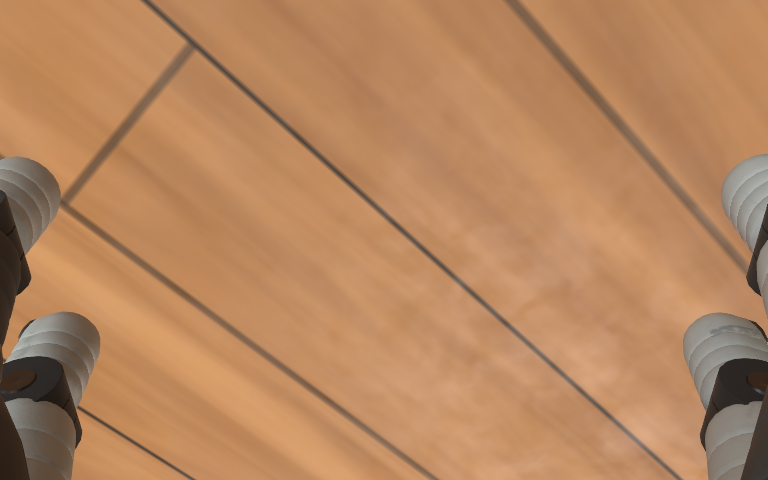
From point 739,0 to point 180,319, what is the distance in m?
0.310

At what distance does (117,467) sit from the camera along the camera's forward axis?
15.85 inches

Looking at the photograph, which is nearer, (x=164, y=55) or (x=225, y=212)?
(x=164, y=55)

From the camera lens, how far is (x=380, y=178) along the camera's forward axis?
0.309 meters

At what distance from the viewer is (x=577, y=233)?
1.053ft

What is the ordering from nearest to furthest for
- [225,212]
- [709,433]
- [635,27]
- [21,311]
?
[709,433] → [635,27] → [225,212] → [21,311]

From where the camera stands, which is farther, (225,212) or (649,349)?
(649,349)

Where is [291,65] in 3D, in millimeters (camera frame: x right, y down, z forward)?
(-41, -78, 285)

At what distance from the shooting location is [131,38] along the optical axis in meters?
0.280

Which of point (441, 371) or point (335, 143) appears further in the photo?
point (441, 371)

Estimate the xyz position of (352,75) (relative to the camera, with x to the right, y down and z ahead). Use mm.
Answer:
(-14, -74, 286)

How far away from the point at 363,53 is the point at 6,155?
18.0cm

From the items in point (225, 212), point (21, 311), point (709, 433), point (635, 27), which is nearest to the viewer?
point (709, 433)

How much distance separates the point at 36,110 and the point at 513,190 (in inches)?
9.00

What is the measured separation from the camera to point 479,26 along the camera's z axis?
0.275m

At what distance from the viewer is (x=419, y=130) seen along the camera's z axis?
0.297 meters

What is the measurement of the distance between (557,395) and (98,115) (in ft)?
0.940

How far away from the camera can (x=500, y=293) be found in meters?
0.338

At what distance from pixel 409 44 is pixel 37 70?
6.63 inches

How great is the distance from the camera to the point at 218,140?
0.301m

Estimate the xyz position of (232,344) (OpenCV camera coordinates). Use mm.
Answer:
(-85, 59, 357)

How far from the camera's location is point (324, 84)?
0.288m

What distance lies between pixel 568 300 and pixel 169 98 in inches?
8.85
